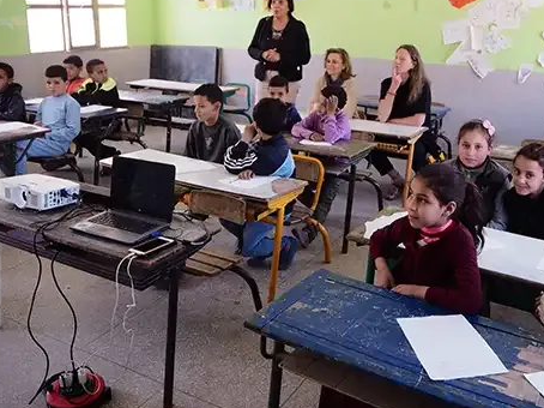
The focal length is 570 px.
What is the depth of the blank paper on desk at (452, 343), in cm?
140.9
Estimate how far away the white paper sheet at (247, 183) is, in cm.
273.0
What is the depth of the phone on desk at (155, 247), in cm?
188.0
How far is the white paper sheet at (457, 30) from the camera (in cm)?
616.0
